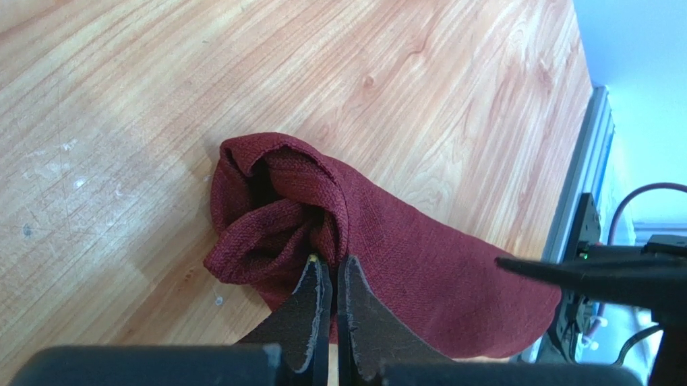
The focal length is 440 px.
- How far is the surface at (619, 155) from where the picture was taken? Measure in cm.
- 67.8 cm.
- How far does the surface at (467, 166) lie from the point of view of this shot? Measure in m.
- 0.308 m.
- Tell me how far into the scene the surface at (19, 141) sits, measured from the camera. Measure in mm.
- 115 mm.
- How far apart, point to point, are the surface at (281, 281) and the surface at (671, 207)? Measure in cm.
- 79.0 cm.
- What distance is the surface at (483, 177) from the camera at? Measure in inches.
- 12.9 in.
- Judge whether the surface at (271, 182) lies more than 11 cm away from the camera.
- Yep.
